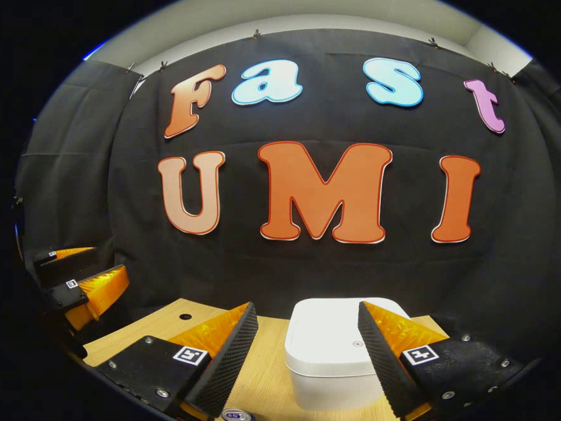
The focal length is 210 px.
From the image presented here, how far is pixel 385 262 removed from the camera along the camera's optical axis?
49.9cm

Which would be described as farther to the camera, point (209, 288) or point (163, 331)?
point (209, 288)

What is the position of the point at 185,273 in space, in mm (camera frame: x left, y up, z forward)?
(362, -256, 661)

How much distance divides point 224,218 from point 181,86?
0.63 m

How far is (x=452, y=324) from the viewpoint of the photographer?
0.41 meters

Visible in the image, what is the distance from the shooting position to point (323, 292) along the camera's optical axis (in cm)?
55.2

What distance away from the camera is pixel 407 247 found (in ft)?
1.58

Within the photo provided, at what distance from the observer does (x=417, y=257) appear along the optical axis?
47.6 cm

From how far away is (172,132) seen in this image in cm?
59.5

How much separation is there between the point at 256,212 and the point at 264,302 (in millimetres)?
339

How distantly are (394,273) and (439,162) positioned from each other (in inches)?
15.73

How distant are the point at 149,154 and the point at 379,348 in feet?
2.68

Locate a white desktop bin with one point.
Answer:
[330, 352]

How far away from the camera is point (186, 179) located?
1.966 feet

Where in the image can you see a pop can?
(237, 418)

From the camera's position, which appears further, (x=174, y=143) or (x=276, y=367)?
(x=174, y=143)

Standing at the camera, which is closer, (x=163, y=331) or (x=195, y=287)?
(x=163, y=331)

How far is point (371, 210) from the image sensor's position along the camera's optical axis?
48.8 centimetres

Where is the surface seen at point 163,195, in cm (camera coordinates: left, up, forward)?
(41.3, 6.5, 62.1)
